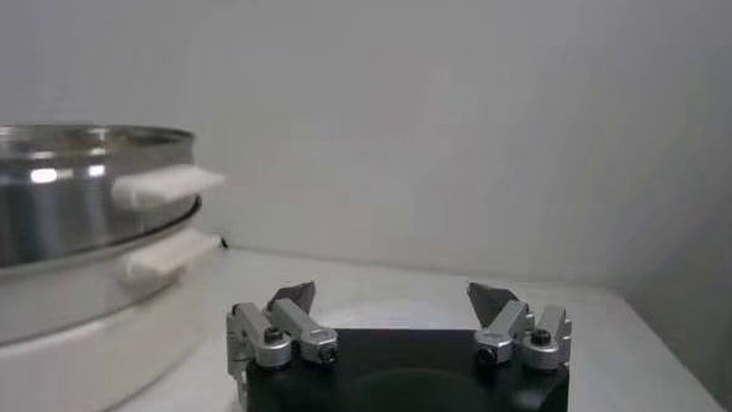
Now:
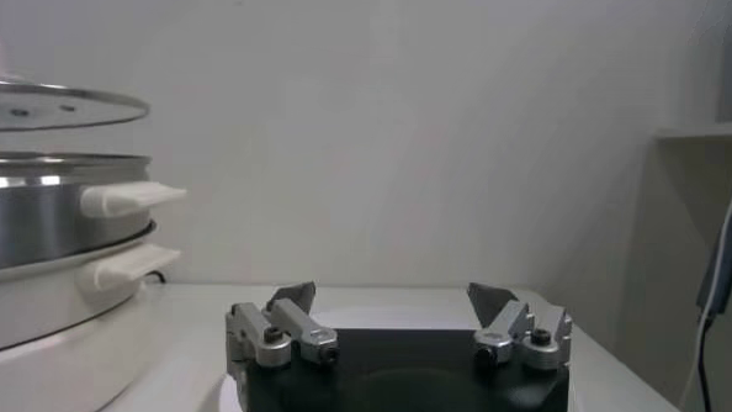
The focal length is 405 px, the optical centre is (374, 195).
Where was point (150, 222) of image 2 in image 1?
[196, 202]
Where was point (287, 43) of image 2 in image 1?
[351, 3]
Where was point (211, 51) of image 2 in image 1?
[272, 13]
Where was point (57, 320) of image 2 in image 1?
[94, 308]
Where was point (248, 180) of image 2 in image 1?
[306, 152]
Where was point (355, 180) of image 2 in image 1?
[419, 158]
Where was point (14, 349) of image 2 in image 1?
[55, 335]
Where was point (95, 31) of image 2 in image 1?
out of view
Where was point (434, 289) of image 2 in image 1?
[498, 281]
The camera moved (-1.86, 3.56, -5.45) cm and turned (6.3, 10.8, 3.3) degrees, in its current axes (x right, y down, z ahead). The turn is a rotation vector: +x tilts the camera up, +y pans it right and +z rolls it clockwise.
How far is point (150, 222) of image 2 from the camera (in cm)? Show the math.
Match in image 1: (196, 202)
Lens distortion: small
Corrected for the turn = (196, 202) rotated by (-6.3, -10.8, -3.3) degrees = (95, 264)
Parallax in x = 95 - 150 = -55 px
Pixels from centre = 95 - 374 = -279 px
Depth = (focal length · move right - pixels from centre · move ahead) / parallax = (405 · (-1.86) - (-279) · (-5.45)) / (-55) = (-753.3 - 1520.55) / (-55) = -2273.85 / (-55) = 41.3 cm
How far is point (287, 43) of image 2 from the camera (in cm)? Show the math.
Match in image 1: (351, 3)
Lens distortion: small
Corrected for the turn = (351, 3) rotated by (-6.3, -10.8, -3.3) degrees = (266, 54)
Parallax in x = 266 - 287 = -21 px
Pixels from centre = 266 - 374 = -108 px
Depth = (focal length · move right - pixels from centre · move ahead) / parallax = (405 · (-1.86) - (-108) · (-5.45)) / (-21) = (-753.3 - 588.6) / (-21) = -1341.9 / (-21) = 63.9 cm
